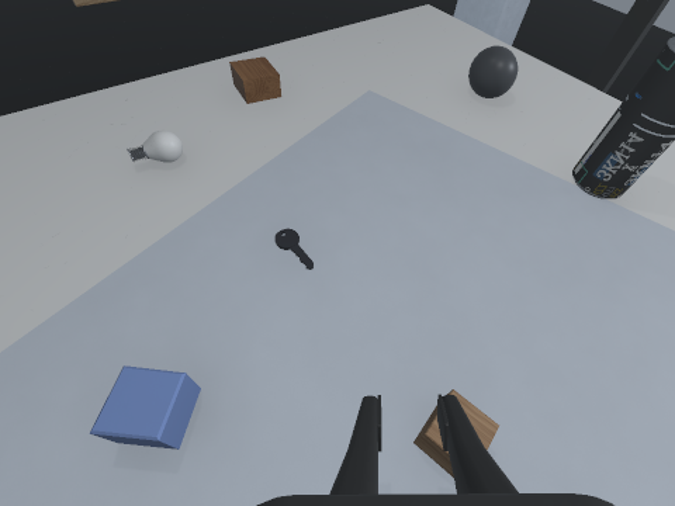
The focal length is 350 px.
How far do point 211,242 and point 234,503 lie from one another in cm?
16.9

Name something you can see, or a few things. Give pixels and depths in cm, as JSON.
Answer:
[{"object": "can", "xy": [656, 113], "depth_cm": 25.3}, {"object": "key", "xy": [291, 243], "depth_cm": 27.3}, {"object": "ball", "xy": [492, 72], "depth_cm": 38.5}, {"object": "block", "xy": [148, 408], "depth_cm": 17.8}, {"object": "bulb", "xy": [159, 148], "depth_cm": 30.7}]

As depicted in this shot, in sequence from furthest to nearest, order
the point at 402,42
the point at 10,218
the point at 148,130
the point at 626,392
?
the point at 402,42 → the point at 148,130 → the point at 10,218 → the point at 626,392

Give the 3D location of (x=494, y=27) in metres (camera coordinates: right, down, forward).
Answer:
(1.032, -1.473, 2.194)

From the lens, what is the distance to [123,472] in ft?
0.62

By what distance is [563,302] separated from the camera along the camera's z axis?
0.833ft

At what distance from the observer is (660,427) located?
7.96 inches

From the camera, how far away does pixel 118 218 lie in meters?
0.29

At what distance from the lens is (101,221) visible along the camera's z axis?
11.24 inches

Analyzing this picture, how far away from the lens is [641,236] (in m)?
0.30

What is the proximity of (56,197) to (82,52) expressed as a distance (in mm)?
2318

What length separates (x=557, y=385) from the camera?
0.22 meters

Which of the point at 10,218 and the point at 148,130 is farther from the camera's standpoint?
the point at 148,130

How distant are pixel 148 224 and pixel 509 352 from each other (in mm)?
283

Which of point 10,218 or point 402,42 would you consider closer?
point 10,218

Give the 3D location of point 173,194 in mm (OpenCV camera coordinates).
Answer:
(-133, -48, 305)

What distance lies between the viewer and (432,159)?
0.35m

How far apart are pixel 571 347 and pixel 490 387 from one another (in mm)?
72
